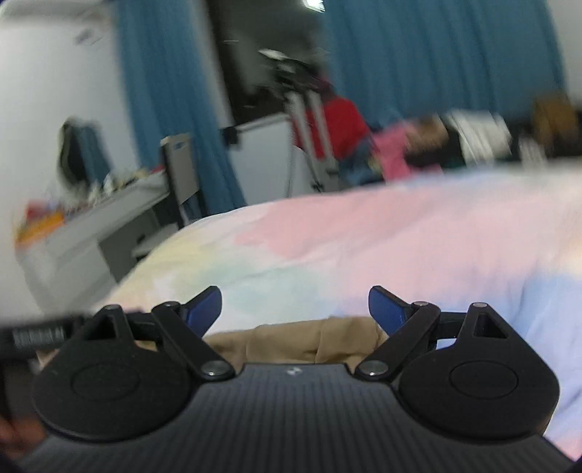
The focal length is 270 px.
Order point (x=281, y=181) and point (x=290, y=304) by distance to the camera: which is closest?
point (x=290, y=304)
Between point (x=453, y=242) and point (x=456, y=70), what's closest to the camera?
point (x=453, y=242)
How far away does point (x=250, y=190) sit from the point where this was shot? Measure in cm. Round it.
178 centimeters
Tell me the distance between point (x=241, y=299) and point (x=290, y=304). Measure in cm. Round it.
7 centimeters
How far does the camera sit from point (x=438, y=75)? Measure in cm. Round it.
120 centimeters
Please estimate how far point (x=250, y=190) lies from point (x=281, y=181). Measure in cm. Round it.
23 centimeters
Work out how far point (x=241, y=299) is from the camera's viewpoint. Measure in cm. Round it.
33 centimeters
